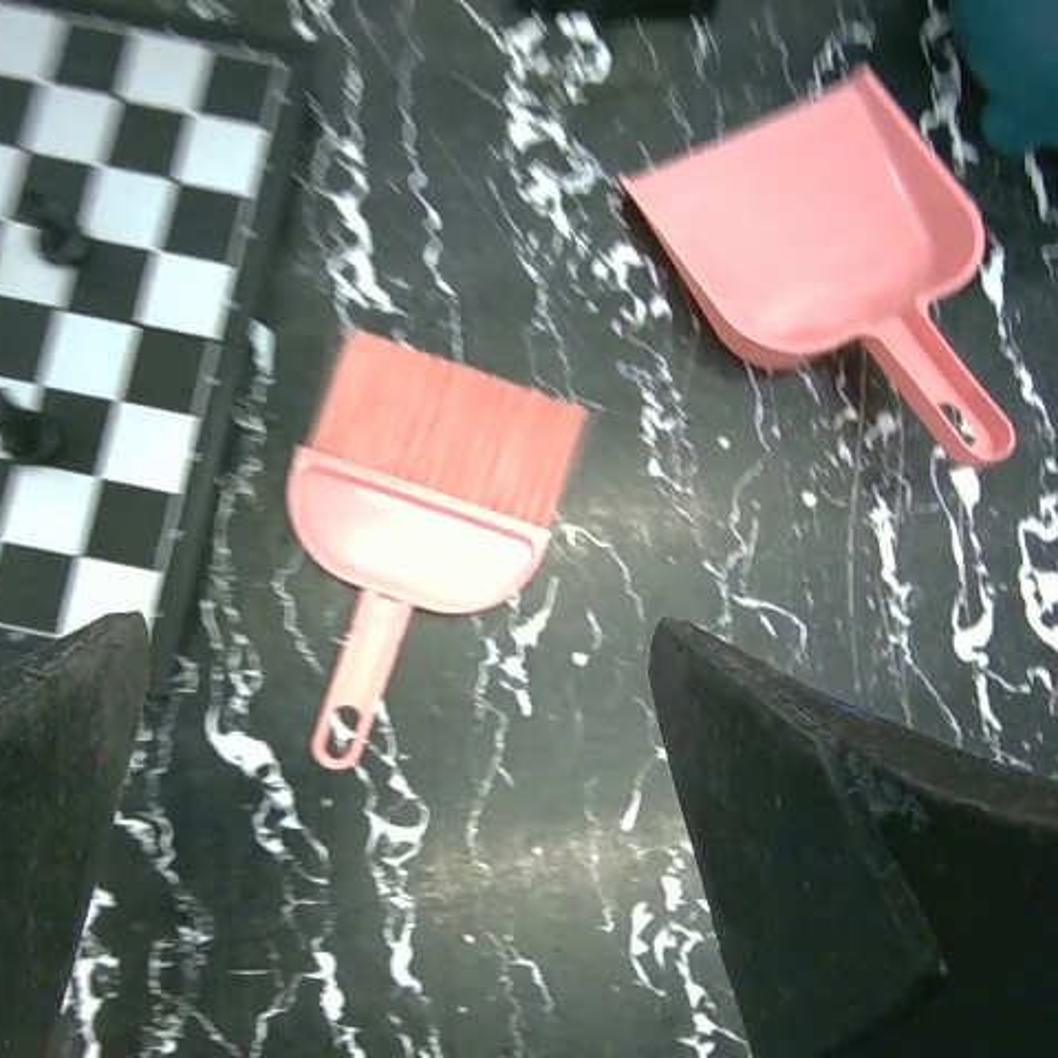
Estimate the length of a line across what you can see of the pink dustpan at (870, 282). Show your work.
Real size ≈ 13.0 cm
Edges: (747, 361), (976, 216)
Size in pixels = √((976 − 747)² + (361 − 216)²) = 271 px
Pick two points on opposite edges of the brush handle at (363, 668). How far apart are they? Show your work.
Real size ≈ 7.9 cm
Edges: (329, 767), (388, 598)
Size in pixels = √((388 − 329)² + (767 − 598)²) = 179 px
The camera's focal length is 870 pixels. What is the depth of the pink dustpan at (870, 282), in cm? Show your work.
Distance = focal length × real size ÷ size in pixels = 870 × 13.0 ÷ 271 = 41.7 cm
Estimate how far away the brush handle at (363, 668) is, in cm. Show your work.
Distance = focal length × real size ÷ size in pixels = 870 × 7.9 ÷ 179 = 38.4 cm
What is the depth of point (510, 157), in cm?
43.0
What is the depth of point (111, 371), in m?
0.384
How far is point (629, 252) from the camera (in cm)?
42.6
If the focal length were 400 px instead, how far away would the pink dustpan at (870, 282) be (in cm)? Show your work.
Distance = focal length × real size ÷ size in pixels = 400 × 13.0 ÷ 271 = 19.2 cm
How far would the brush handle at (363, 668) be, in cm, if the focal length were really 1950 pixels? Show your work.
Distance = focal length × real size ÷ size in pixels = 1950 × 7.9 ÷ 179 = 86.1 cm
